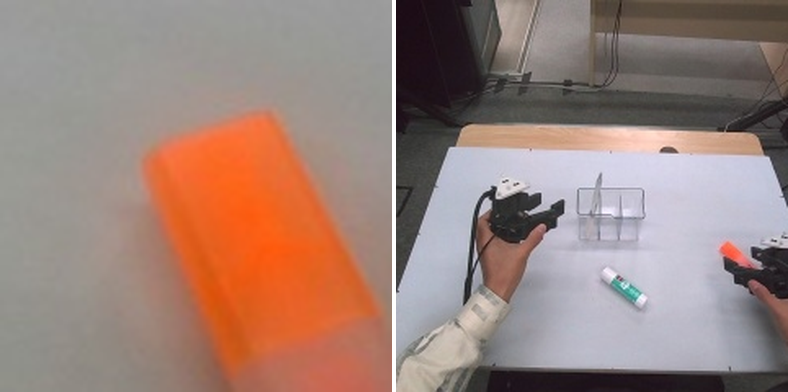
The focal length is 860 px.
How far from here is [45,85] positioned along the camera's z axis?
16.7 cm

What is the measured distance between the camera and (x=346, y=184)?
6.17 inches

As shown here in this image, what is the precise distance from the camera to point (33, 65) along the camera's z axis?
6.65 inches

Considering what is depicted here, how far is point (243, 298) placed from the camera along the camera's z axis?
0.13 meters

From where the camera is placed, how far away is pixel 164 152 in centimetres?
14.1

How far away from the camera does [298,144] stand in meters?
0.16

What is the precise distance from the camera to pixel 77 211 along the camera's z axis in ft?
0.50

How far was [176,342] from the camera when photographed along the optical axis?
13.9 cm

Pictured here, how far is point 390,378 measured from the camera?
4.75 inches

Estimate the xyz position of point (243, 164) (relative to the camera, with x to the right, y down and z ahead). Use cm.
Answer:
(0.7, -0.5, 13.8)
